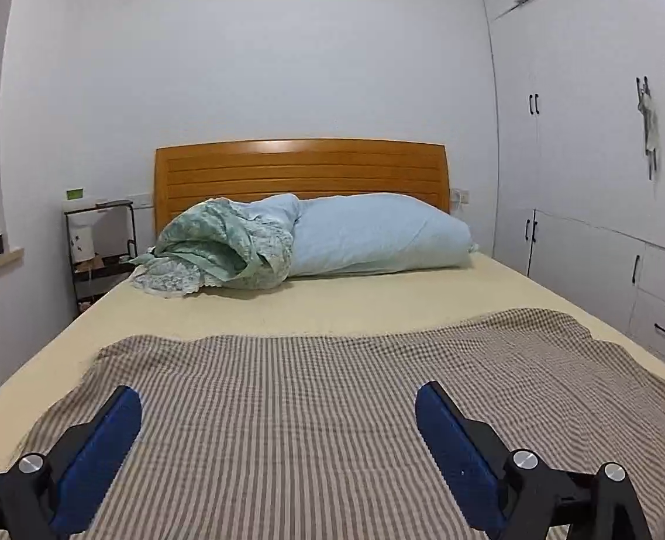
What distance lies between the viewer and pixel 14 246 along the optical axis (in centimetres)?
116.2

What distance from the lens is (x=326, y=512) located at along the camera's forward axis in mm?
364

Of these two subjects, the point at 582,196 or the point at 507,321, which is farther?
the point at 582,196

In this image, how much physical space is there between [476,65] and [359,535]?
2512mm

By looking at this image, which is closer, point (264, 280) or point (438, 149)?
point (264, 280)

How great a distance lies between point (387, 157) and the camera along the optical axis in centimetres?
197.5

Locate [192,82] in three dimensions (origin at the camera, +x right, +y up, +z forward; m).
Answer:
(-0.740, 1.071, 1.715)

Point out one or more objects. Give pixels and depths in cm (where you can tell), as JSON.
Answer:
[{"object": "wardrobe", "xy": [603, 163]}, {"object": "headboard", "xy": [299, 169], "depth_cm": 189.7}]

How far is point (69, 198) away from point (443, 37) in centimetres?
239.4

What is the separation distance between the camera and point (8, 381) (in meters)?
0.524

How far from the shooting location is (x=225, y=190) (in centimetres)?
183.9

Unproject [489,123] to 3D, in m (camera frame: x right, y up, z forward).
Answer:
(1.061, 0.965, 2.084)

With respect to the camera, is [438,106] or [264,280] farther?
[438,106]

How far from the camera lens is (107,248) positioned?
1686mm

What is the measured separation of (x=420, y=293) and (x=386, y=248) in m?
0.256

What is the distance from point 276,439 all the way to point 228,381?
193 mm

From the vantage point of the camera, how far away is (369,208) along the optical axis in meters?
1.511

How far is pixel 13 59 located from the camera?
95.7cm
